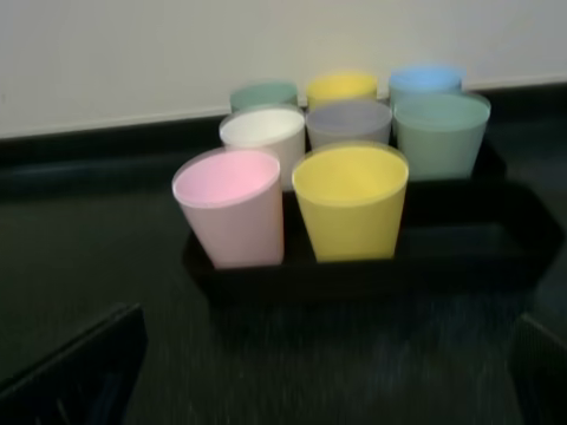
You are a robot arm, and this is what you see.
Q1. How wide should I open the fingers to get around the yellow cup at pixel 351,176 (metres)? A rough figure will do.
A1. 0.06 m.

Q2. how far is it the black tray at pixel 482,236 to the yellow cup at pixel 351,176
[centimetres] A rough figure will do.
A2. 12 cm.

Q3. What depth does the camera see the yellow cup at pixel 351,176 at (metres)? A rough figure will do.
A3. 0.28 m.

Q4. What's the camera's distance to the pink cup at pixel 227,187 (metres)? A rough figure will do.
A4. 0.28 m.

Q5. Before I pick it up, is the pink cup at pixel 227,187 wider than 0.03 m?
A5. Yes.

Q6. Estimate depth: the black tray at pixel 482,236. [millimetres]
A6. 310 mm.

